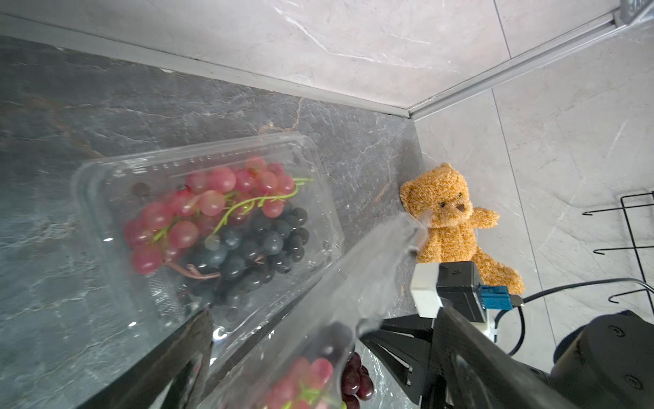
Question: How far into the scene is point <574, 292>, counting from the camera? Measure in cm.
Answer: 51.9

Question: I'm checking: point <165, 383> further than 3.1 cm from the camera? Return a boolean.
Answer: True

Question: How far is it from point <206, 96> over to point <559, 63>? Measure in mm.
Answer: 670

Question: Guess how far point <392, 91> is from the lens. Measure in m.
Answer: 0.486

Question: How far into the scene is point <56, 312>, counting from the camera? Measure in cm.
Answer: 13.8

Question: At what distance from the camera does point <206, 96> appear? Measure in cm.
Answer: 22.6

